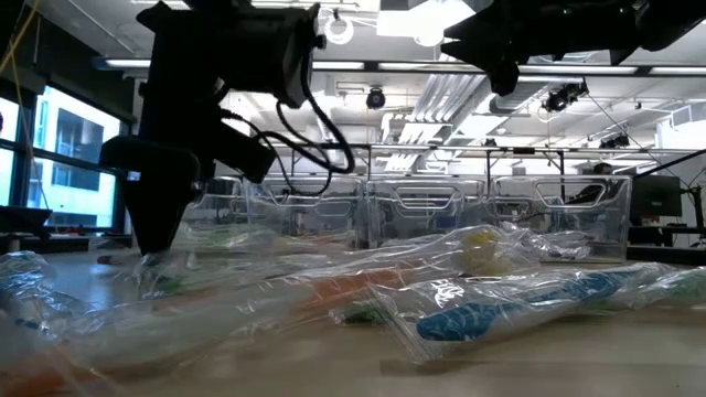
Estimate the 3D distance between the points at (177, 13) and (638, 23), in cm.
49.5
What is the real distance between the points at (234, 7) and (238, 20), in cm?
2.0
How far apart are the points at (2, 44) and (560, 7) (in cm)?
61.6
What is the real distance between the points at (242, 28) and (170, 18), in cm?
6.5
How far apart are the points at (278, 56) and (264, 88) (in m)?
0.035
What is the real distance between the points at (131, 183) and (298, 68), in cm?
15.3
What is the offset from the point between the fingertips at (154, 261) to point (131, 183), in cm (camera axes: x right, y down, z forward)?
0.5, -6.5, -4.0
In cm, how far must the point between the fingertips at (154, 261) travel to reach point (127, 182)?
7.8
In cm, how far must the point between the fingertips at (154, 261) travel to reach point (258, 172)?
11.6
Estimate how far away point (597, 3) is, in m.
0.409
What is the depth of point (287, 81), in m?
0.273
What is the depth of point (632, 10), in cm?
40.3
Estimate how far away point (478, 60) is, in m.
0.461
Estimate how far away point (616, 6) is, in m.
0.405
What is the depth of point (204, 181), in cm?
39.7
